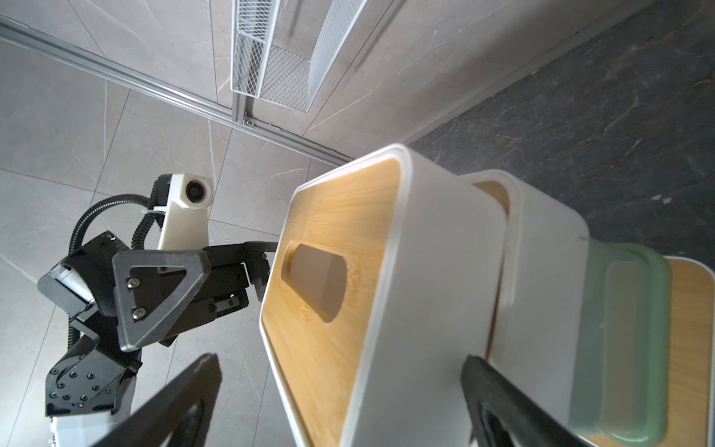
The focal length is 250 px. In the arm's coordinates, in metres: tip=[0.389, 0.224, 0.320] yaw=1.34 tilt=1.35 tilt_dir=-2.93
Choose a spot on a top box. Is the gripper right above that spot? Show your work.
Top box: at (425, 289)
Going straight down, the gripper lands at: (346, 366)
Error right in the picture ~ 0.033 m
Error up in the picture ~ 0.020 m
Picture right, in the arm's axes = (cos(yaw), sin(yaw)) = (cos(1.34), sin(1.34)) = (0.229, 0.973)
Picture up, in the arm's axes = (-sin(yaw), cos(yaw)) = (-0.973, 0.229)
Move = error right * picture right + error up * picture up = 0.033 * (0.229, 0.973) + 0.020 * (-0.973, 0.229) = (-0.012, 0.037) m
Target = tip + move = (0.389, 0.224) + (-0.012, 0.037) = (0.377, 0.261) m
Distance to move = sqrt((-0.012)**2 + 0.037**2) = 0.039 m
Lined up (within 0.02 m)? 0.039 >= 0.02, so no
